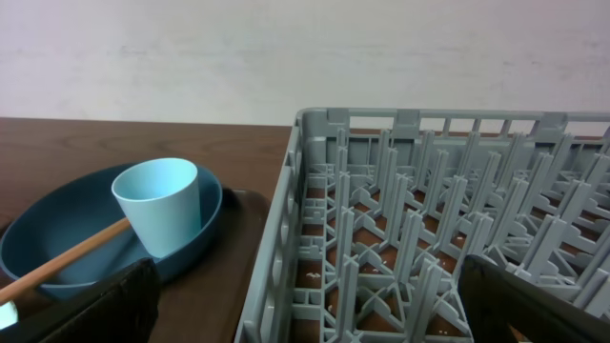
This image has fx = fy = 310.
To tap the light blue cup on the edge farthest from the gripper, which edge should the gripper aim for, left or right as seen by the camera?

left

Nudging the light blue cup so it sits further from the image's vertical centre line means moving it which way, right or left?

left

